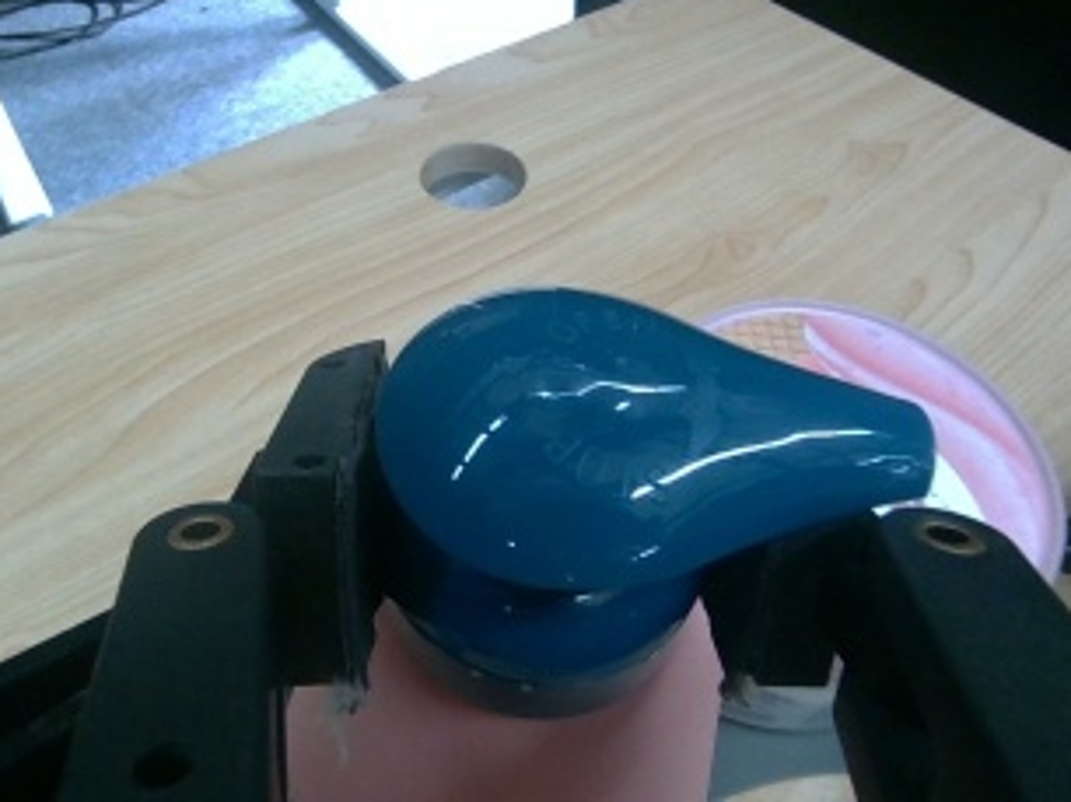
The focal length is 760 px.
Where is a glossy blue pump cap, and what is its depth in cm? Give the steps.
Pixel: (603, 450)
Endpoints: (386, 381), (814, 524)
Size in the image = √((814 − 386)² + (524 − 381)²) = 451 px
Actual size ≈ 4.6 cm
Depth = focal length × actual size ÷ size in the image = 760 × 4.6 ÷ 451 = 7.8 cm
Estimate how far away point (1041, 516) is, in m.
0.168
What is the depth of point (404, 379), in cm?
7.9
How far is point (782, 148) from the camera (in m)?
0.371
